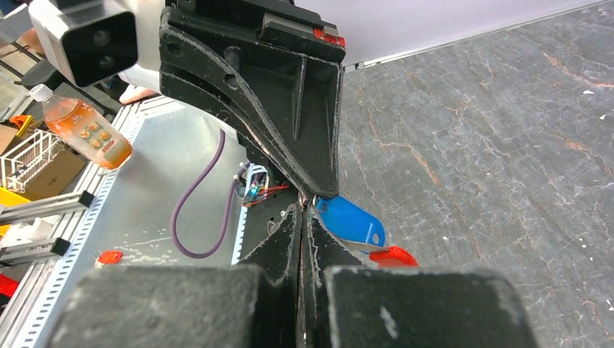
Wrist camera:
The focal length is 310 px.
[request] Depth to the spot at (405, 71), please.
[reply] about 56.5 centimetres
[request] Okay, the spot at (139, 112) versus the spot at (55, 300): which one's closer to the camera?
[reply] the spot at (55, 300)
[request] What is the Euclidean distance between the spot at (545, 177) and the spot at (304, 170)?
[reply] about 35.8 centimetres
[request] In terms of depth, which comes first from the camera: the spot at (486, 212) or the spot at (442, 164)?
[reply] the spot at (486, 212)
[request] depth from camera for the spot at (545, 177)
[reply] about 37.4 centimetres
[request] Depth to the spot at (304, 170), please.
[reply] about 16.5 centimetres
